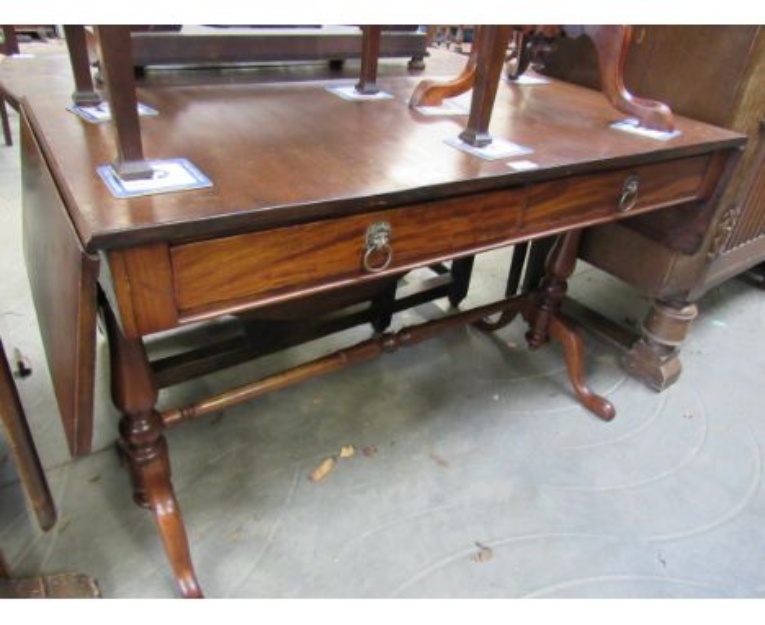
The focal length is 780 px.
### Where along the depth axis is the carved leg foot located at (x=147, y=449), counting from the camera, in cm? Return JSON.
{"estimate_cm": 136.0}

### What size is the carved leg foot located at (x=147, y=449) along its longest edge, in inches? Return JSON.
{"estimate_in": 21.1}

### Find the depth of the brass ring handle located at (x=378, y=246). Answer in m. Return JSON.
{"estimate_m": 1.118}

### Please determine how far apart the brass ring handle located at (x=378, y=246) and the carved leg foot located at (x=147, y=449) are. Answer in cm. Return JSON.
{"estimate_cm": 57.6}

